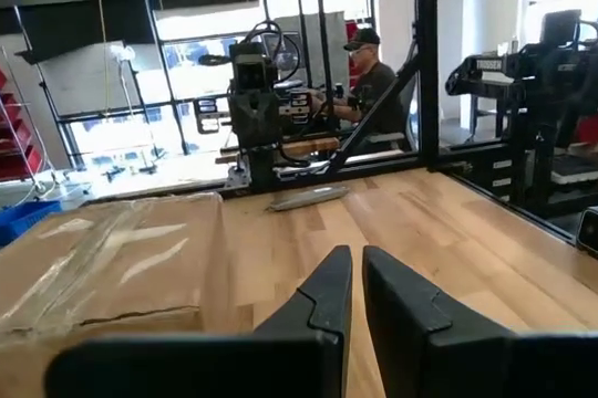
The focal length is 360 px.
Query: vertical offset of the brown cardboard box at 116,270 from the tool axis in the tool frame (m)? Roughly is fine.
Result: Down 0.11 meters
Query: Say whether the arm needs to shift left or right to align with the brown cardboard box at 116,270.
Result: Left
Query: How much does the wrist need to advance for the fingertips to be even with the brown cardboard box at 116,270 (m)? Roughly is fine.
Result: 0.17 meters
